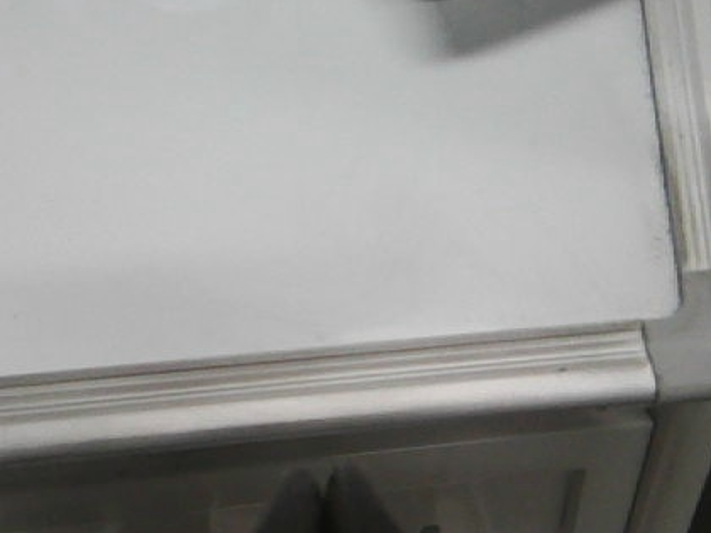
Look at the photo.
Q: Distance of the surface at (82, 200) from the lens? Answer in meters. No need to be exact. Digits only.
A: 0.20
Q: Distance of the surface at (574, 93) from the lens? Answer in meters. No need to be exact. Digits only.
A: 0.21
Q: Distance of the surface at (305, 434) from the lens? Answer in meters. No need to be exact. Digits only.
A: 0.20
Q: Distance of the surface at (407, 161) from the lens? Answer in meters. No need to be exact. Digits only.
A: 0.21
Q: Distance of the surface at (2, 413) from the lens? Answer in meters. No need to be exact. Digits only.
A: 0.19
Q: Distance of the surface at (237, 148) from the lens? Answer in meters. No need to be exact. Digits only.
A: 0.20
